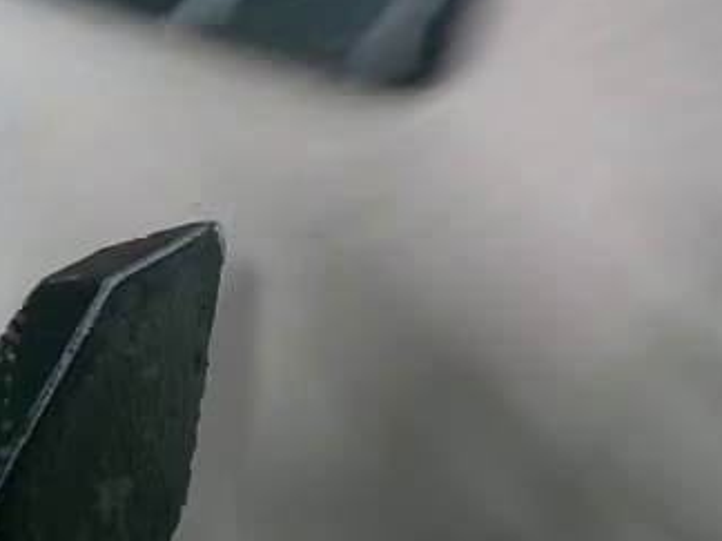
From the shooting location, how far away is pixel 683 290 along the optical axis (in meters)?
0.111

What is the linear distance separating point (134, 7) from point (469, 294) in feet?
0.257

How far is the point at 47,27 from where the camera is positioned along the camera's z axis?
5.90 inches

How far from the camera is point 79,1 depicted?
15.2cm

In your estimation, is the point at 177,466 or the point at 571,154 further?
the point at 571,154

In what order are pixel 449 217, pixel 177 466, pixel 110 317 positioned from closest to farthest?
pixel 110 317
pixel 177 466
pixel 449 217

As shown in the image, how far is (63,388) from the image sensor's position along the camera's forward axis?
0.067 meters

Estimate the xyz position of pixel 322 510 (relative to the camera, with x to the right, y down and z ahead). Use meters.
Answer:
(-0.004, 0.027, 0.103)

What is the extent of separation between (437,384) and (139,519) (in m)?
0.041

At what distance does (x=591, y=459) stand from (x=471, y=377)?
0.057 ft

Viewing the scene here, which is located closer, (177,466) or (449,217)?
(177,466)

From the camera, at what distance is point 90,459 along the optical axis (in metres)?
0.071

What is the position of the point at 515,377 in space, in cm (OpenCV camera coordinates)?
(1.9, 1.3, 10.9)

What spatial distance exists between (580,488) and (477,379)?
18 millimetres

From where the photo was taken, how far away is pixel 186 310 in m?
0.096

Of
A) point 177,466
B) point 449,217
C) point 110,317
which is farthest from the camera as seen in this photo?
point 449,217

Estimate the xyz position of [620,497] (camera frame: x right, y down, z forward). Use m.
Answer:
(0.030, 0.026, 0.100)

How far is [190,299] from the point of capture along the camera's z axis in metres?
0.098

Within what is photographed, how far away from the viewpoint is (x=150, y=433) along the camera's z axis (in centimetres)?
8.4

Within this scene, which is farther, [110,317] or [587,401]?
[587,401]

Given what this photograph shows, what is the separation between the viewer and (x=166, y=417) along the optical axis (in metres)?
0.090

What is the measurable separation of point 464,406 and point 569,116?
0.046 metres
